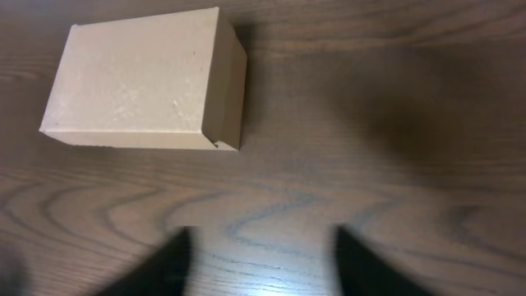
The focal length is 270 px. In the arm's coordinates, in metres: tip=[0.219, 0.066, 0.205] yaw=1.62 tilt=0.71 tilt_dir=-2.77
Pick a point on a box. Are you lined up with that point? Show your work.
Box: at (149, 85)
Going straight down, the gripper lands at: (310, 223)
Error right in the picture ≈ -0.145 m
Error up in the picture ≈ 0.131 m
Picture right, in the arm's axes = (cos(yaw), sin(yaw)) = (cos(1.62), sin(1.62)) = (-0.049, 0.999)
Picture up, in the arm's axes = (-sin(yaw), cos(yaw)) = (-0.999, -0.049)
Move = error right × picture right + error up × picture up = -0.145 × (-0.049, 0.999) + 0.131 × (-0.999, -0.049) = (-0.124, -0.151) m
New position = tip + move = (0.219, 0.066) + (-0.124, -0.151) = (0.095, -0.085) m
Length of the move = √((-0.124)² + (-0.151)²) = 0.195 m
Lined up (within 0.02 m)? 0.195 ≥ 0.02, so no
